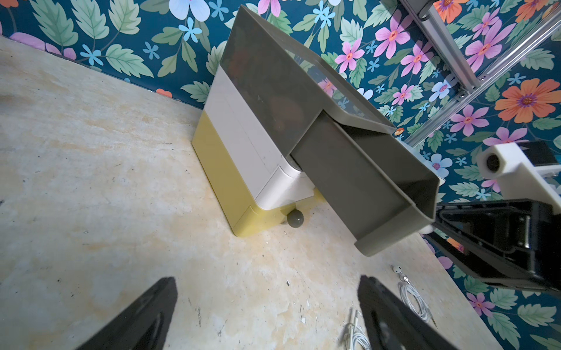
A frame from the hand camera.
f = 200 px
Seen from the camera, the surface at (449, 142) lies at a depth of 712 millimetres.
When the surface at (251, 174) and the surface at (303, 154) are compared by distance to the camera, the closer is the surface at (303, 154).
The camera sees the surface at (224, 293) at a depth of 235 millimetres.
